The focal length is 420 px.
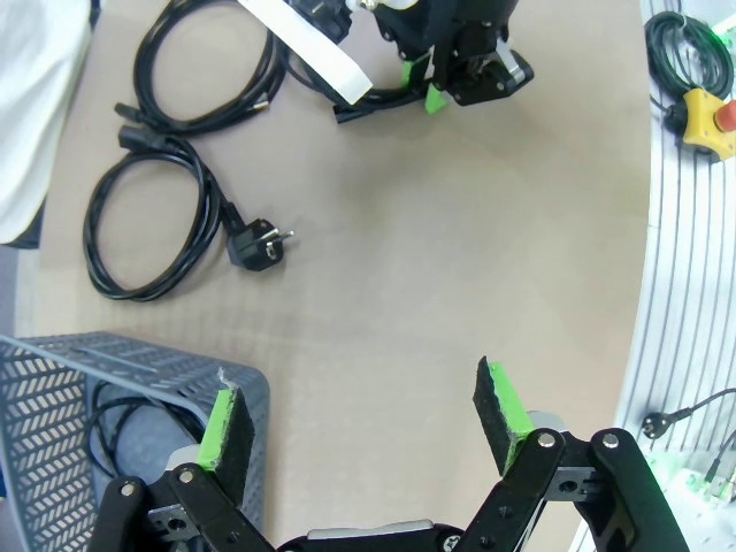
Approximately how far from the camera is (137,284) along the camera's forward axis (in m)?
0.343

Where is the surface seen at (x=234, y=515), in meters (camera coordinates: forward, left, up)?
(0.075, 0.029, -0.049)

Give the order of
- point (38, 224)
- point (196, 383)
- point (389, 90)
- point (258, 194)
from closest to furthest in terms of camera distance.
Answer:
point (196, 383) → point (389, 90) → point (258, 194) → point (38, 224)

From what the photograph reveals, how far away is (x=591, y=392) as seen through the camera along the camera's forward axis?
1.018ft

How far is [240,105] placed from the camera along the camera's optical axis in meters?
0.319

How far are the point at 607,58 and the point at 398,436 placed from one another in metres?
0.389

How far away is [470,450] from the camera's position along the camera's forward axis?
320 mm

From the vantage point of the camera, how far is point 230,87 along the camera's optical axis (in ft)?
1.093

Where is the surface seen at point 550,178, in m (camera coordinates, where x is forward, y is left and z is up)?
(0.312, -0.147, 0.084)

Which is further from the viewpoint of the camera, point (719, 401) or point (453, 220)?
point (719, 401)

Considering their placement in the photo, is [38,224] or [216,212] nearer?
[216,212]

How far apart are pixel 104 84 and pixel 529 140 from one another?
0.427 m

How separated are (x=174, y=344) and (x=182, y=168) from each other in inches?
6.17

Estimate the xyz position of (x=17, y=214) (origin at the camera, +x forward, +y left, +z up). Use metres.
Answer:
(0.339, 0.390, 0.075)

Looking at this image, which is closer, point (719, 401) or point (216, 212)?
point (216, 212)

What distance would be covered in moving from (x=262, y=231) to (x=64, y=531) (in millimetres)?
380

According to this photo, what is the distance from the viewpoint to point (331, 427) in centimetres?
32.9

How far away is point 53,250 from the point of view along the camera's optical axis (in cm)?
35.3

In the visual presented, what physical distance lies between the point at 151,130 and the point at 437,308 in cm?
30.4

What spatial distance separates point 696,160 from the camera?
1.402ft

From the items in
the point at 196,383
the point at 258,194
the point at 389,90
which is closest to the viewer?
the point at 196,383

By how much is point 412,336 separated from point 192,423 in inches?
7.90

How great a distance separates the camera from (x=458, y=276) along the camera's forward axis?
31.9 cm
